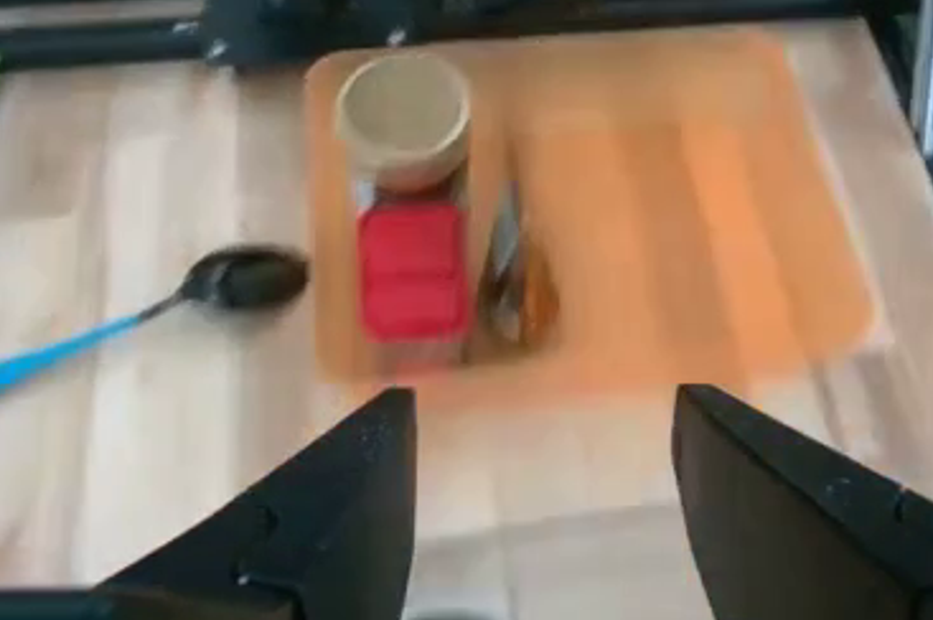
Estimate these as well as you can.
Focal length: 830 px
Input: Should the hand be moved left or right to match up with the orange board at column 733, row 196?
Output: To bring the tool in line with the orange board at column 733, row 196, nudge it right.
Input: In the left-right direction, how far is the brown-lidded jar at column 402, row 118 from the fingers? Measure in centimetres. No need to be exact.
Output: The lateral offset of the brown-lidded jar at column 402, row 118 from the gripper fingertips is 5 cm left.
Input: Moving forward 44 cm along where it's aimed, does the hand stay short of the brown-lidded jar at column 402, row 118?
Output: nope
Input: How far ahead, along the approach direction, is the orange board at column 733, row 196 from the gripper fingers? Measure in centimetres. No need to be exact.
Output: Ignoring sideways offset, the orange board at column 733, row 196 is ahead of the fingertips along the tool axis by 37 cm.
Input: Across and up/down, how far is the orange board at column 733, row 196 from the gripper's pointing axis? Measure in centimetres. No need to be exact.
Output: The in-plane displacement from the gripper axis to the orange board at column 733, row 196 amounts to 13 cm right and 6 cm down.
